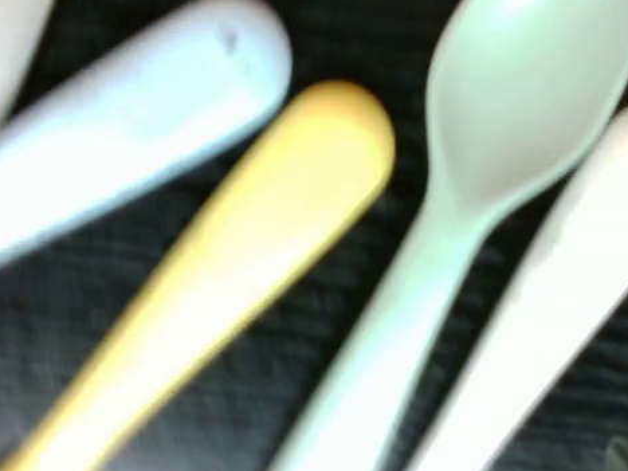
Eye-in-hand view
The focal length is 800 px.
the white knife handle at (x=583, y=290) camera distance:
175 millimeters.
point (x=55, y=42) / point (x=494, y=106) distance:
89 millimeters.
camera depth of point (x=358, y=176):
168 millimeters.
measured distance point (x=358, y=176) to the white knife handle at (x=583, y=290):
55 millimeters.
straight-line distance point (x=468, y=4) to point (x=142, y=392):
107 millimeters.
point (x=494, y=106) camera distance:
167 millimeters.
